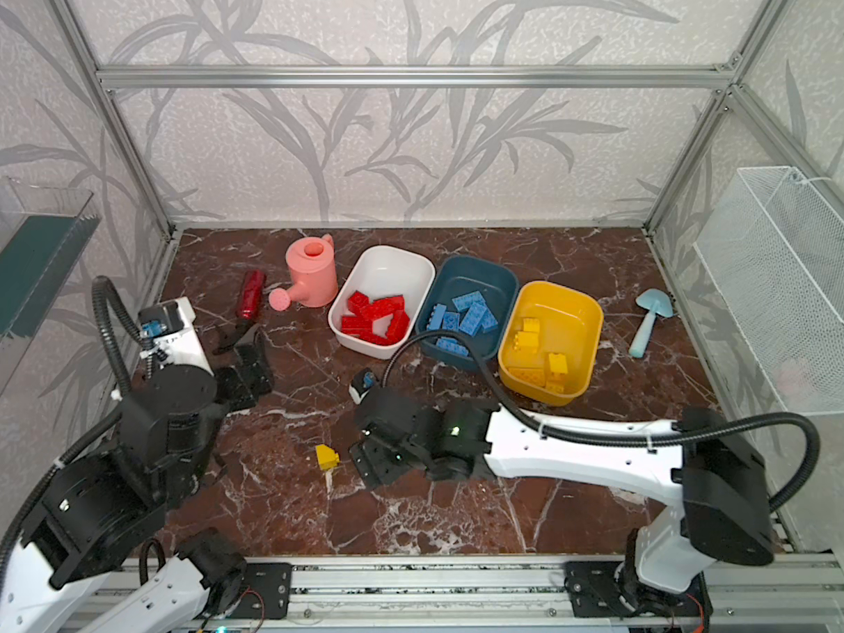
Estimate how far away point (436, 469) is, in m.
0.561
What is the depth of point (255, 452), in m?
0.888
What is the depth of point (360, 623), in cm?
72.8
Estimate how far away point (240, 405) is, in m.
0.559
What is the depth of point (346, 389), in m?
0.963
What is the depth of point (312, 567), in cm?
78.2
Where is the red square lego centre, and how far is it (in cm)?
(357, 302), 104.0 cm
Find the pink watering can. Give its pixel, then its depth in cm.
(311, 259), 101.2 cm
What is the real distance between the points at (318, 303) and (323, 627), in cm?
56.1
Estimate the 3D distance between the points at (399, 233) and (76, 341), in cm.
69.5
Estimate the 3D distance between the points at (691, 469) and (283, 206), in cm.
99.0
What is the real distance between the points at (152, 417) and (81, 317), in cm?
67.4
